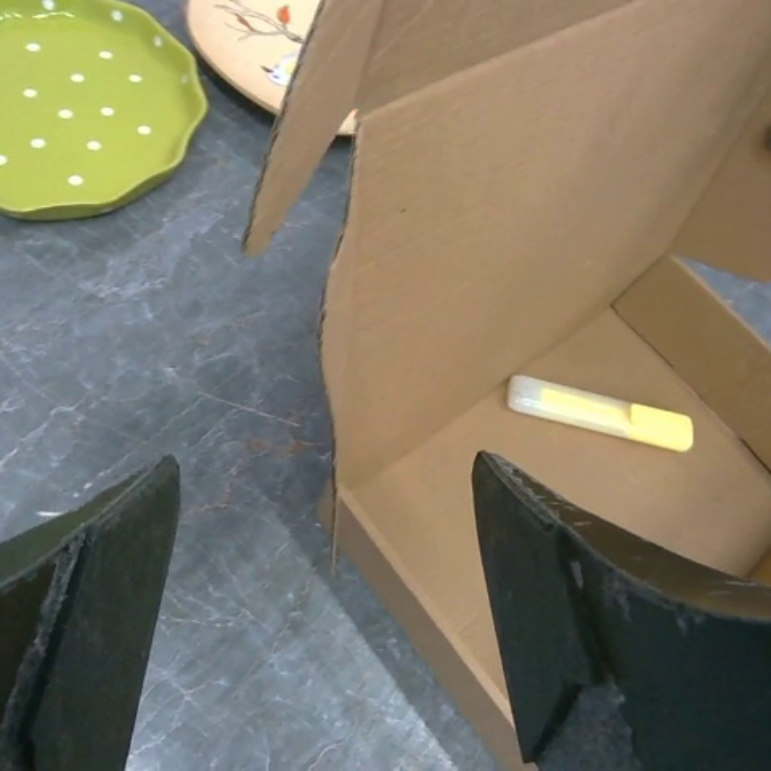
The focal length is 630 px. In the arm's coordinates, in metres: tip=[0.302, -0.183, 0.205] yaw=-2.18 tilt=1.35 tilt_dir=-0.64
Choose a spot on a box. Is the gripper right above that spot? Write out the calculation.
Box: at (553, 148)
Going straight down, the gripper lands at: (266, 591)
Error right in the picture: about 0.074 m
Error up in the picture: about 0.111 m
Picture right, in the arm's axes = (cos(yaw), sin(yaw)) = (cos(-2.18), sin(-2.18)) = (-0.572, -0.820)
Picture up, in the arm's axes = (-sin(yaw), cos(yaw)) = (0.820, -0.572)
Move = error right * picture right + error up * picture up = 0.074 * (-0.572, -0.820) + 0.111 * (0.820, -0.572) = (0.049, -0.124) m
New position = tip + move = (0.302, -0.183) + (0.049, -0.124) = (0.351, -0.307) m
Distance to move = sqrt(0.049^2 + (-0.124)^2) = 0.133 m
Lined up (within 0.02 m)? 0.133 >= 0.02, so no
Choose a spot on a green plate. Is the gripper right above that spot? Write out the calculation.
Green plate: at (31, 108)
Going straight down, the gripper lands at: (266, 591)
Error right in the picture: about -0.168 m
Error up in the picture: about 0.292 m
Picture right, in the arm's axes = (cos(yaw), sin(yaw)) = (cos(-2.18), sin(-2.18)) = (-0.572, -0.820)
Picture up, in the arm's axes = (-sin(yaw), cos(yaw)) = (0.820, -0.572)
Move = error right * picture right + error up * picture up = -0.168 * (-0.572, -0.820) + 0.292 * (0.820, -0.572) = (0.336, -0.029) m
New position = tip + move = (0.302, -0.183) + (0.336, -0.029) = (0.638, -0.212) m
Distance to move = sqrt(0.336^2 + (-0.029)^2) = 0.337 m
Lined up (within 0.02 m)? 0.337 >= 0.02, so no
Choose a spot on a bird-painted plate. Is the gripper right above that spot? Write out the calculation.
Bird-painted plate: at (249, 40)
Going straight down, the gripper lands at: (266, 591)
Error right in the picture: about -0.034 m
Error up in the picture: about 0.388 m
Picture right, in the arm's axes = (cos(yaw), sin(yaw)) = (cos(-2.18), sin(-2.18)) = (-0.572, -0.820)
Picture up, in the arm's axes = (-sin(yaw), cos(yaw)) = (0.820, -0.572)
Move = error right * picture right + error up * picture up = -0.034 * (-0.572, -0.820) + 0.388 * (0.820, -0.572) = (0.338, -0.194) m
New position = tip + move = (0.302, -0.183) + (0.338, -0.194) = (0.640, -0.377) m
Distance to move = sqrt(0.338^2 + (-0.194)^2) = 0.390 m
Lined up (within 0.02 m)? 0.390 >= 0.02, so no
